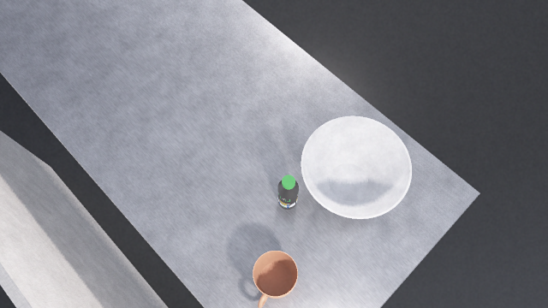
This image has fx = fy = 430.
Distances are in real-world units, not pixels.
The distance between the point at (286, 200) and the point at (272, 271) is 6.8 in.
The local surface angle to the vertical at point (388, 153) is 30 deg.
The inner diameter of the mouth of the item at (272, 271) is 3.7 in.
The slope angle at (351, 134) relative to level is 59 deg.
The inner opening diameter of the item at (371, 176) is 9.7 in.
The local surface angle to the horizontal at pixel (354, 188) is 0 deg.
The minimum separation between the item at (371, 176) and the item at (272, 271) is 5.1 in.
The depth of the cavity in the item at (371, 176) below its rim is 4.7 in.
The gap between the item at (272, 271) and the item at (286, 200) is 4.9 in.
